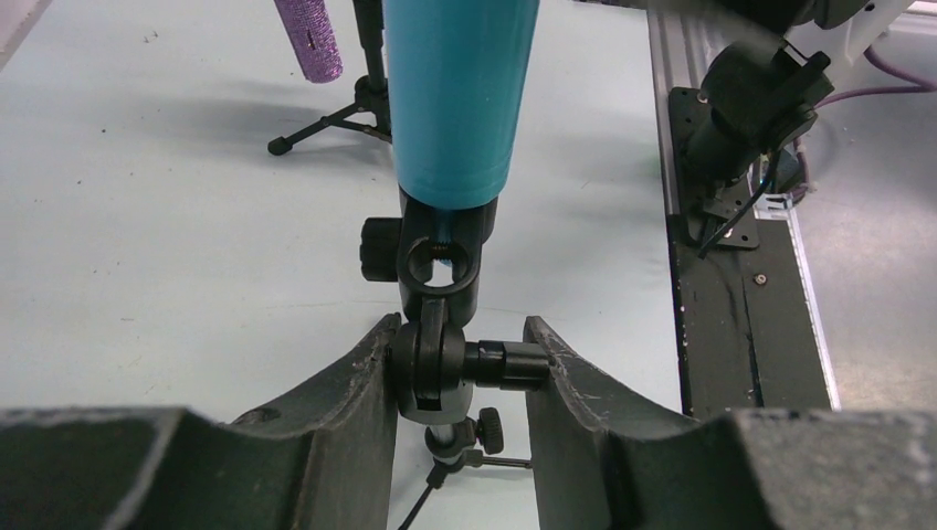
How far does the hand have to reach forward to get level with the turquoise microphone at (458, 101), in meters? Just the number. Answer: 0.008
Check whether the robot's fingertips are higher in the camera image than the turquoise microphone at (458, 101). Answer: No
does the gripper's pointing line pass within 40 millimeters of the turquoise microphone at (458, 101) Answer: No
